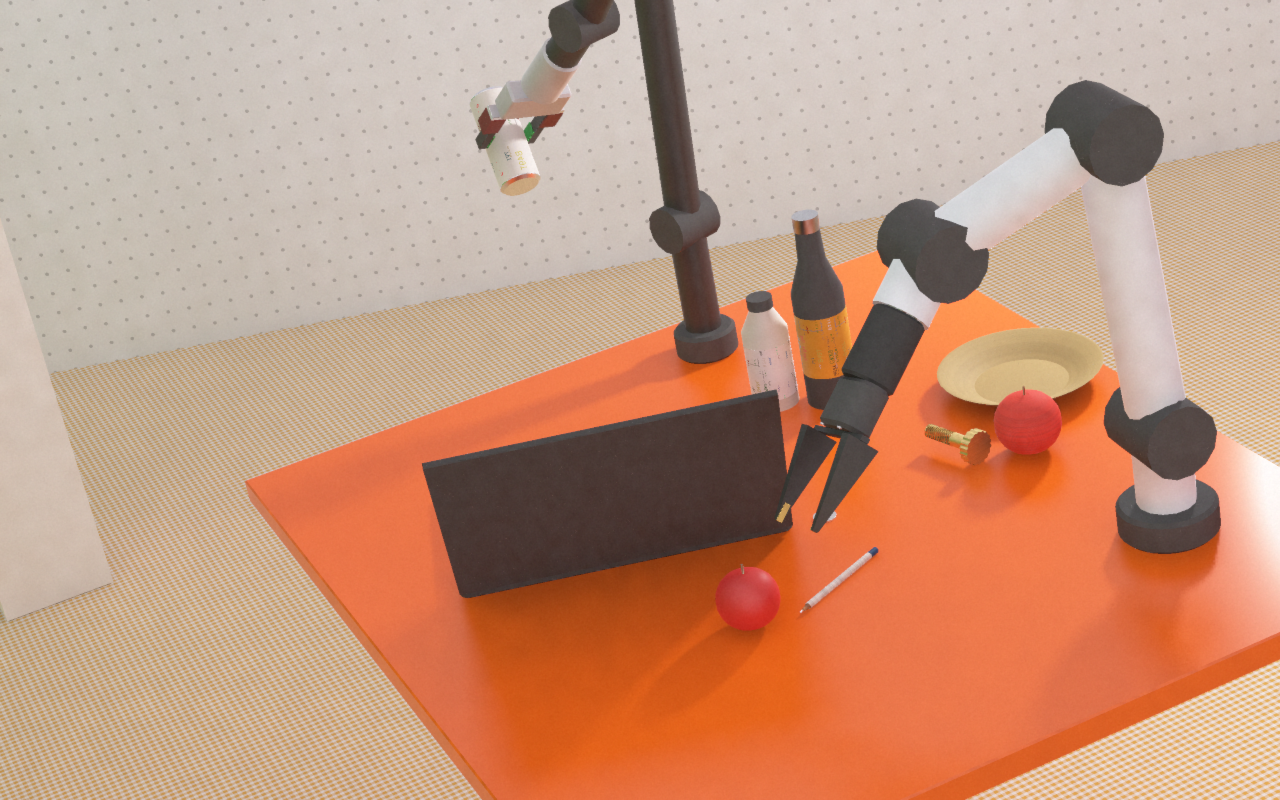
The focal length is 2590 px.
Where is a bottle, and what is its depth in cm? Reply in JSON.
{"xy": [818, 312], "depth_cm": 290.2}
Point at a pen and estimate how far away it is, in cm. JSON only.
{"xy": [840, 579], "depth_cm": 261.7}
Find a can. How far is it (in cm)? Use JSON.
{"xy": [507, 149], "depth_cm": 324.0}
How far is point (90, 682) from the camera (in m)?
4.34
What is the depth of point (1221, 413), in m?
4.47
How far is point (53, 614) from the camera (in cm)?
456.7
